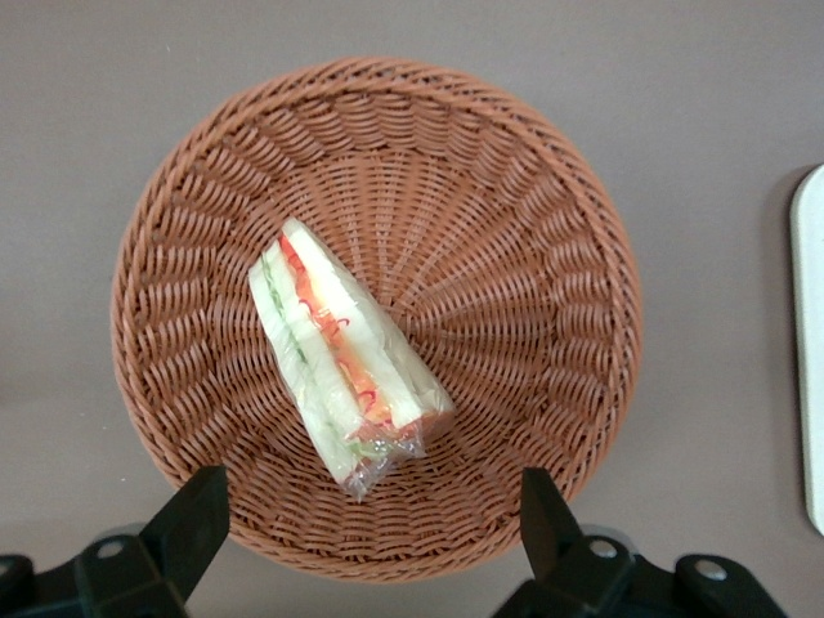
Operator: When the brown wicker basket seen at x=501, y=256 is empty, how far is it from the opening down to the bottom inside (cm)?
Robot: 5
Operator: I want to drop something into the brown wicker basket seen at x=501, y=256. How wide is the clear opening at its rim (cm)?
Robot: 27
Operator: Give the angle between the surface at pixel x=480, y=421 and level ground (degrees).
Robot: 1
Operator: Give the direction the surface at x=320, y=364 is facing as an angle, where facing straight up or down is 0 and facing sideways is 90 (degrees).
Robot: 46
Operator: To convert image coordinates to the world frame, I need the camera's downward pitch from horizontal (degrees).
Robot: 83
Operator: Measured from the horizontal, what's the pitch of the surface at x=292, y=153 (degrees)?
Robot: 64
